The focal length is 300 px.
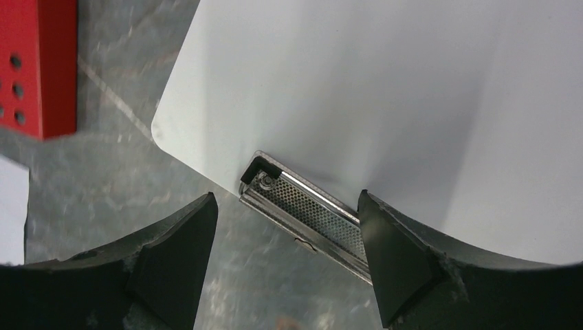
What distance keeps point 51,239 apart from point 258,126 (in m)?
0.181

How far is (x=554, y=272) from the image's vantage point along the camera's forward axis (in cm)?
4.1

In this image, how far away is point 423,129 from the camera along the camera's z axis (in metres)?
0.139

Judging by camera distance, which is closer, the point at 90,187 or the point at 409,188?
the point at 409,188

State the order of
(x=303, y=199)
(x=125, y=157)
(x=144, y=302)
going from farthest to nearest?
(x=125, y=157) > (x=303, y=199) > (x=144, y=302)

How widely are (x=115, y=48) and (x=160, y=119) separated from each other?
44mm

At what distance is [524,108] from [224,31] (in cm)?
14.1

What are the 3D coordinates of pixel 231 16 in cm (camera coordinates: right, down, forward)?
(-2.8, -7.2, 14.3)

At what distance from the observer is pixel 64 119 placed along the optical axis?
17.0cm

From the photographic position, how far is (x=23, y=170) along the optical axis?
7.79 inches

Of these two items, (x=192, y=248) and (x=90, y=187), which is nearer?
(x=192, y=248)

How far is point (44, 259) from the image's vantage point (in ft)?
0.718

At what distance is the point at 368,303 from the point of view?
0.561 ft

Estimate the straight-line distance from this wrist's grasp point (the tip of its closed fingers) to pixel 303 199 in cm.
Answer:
1.3

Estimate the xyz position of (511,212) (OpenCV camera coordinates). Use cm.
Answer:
(10.6, 2.2, 14.1)

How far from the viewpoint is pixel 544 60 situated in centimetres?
12.0

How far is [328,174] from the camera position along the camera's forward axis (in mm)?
155

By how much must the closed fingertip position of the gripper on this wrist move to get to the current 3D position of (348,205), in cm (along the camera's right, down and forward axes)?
(3.3, 0.4, 0.8)

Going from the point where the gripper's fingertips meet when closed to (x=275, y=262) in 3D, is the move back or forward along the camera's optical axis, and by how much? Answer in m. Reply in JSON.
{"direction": "forward", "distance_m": 0.027}

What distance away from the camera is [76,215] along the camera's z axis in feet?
0.658

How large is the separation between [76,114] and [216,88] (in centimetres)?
9.4

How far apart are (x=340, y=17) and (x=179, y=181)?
124 millimetres

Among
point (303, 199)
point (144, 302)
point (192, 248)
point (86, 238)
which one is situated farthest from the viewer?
point (86, 238)

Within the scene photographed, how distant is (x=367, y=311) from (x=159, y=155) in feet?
0.497

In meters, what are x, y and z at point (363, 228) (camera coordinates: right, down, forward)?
(0.035, 0.030, 0.142)

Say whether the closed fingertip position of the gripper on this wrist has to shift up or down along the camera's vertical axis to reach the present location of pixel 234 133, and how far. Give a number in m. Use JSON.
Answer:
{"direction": "up", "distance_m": 0.034}

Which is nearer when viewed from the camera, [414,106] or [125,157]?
[414,106]
